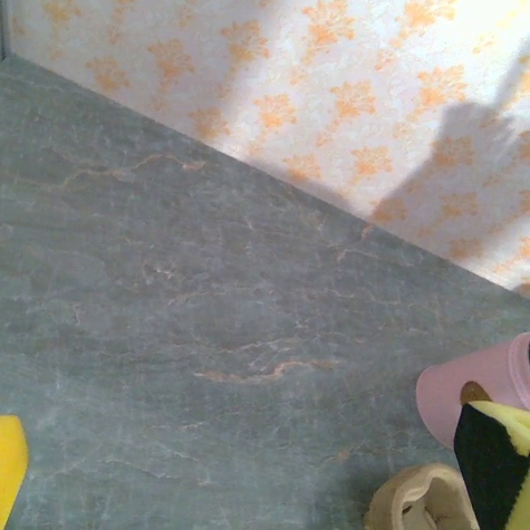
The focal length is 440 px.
(1) Say whether the pink cup at (500, 368) is less than 20 centimeters from the pincer tips. True or false?
Solution: False
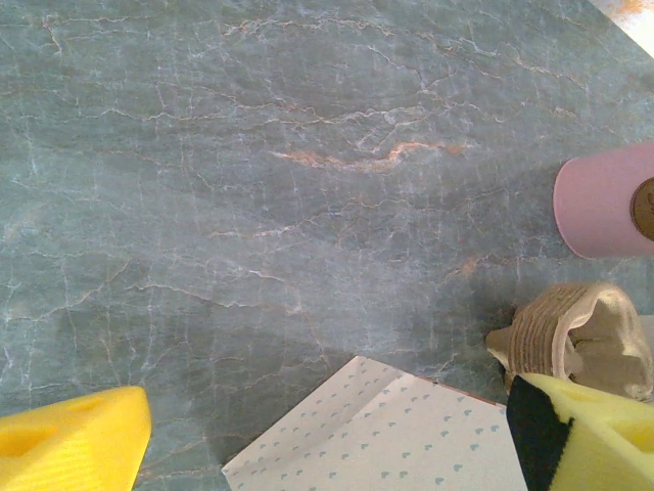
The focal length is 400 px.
(2) Say whether the pink cup at (596, 186) is less than 20 centimeters from the pincer tips. True or false?
Solution: False
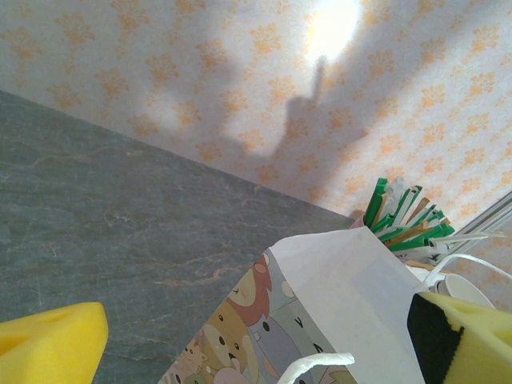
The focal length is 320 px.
(3) Say whether the cartoon-printed paper bag at (331, 292) is less than 7 centimeters from the pincer tips. True or false?
Solution: False
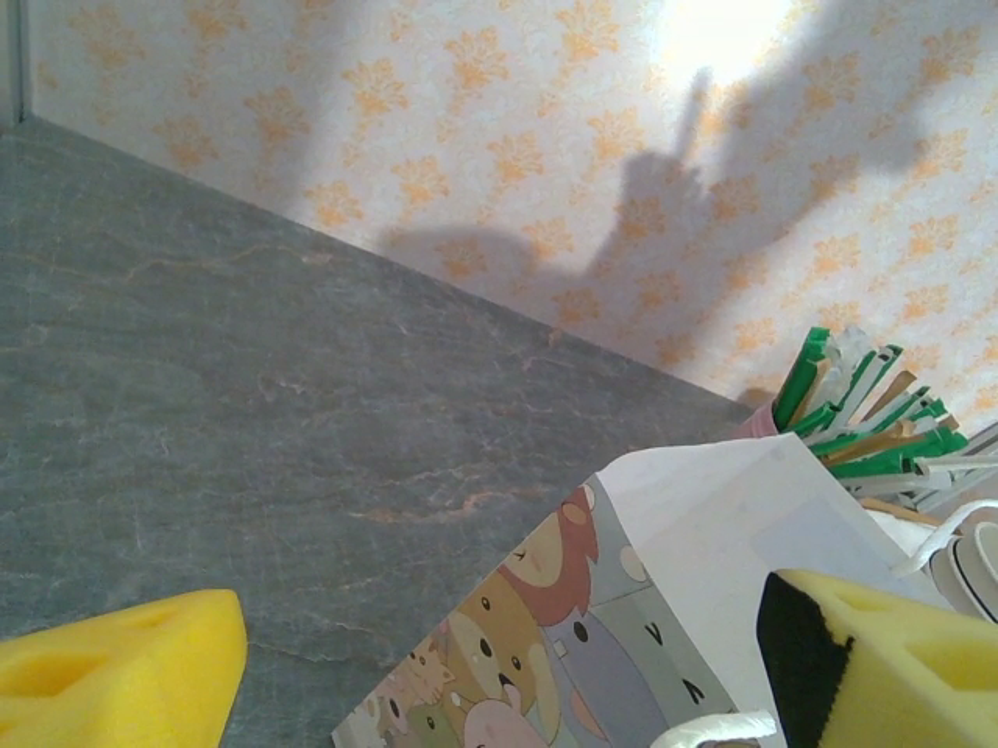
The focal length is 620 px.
(4) Say whether the cartoon-printed paper bag at (608, 635) is less than 5 centimeters from the pincer tips. True or false?
Solution: False
